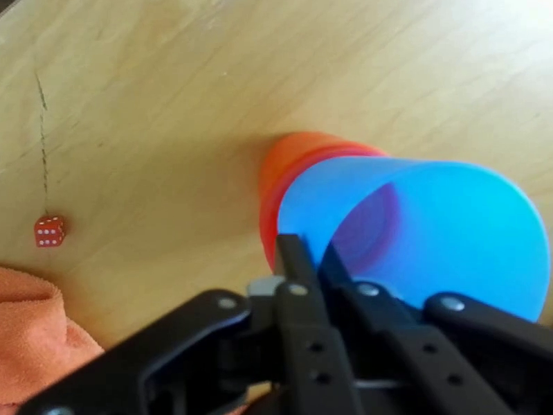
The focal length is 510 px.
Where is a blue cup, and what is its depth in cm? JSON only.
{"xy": [431, 225], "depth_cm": 20.0}
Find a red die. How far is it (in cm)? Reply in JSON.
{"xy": [50, 224], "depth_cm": 32.2}
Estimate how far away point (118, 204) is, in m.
0.331
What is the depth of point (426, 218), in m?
0.202
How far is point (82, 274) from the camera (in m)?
0.348
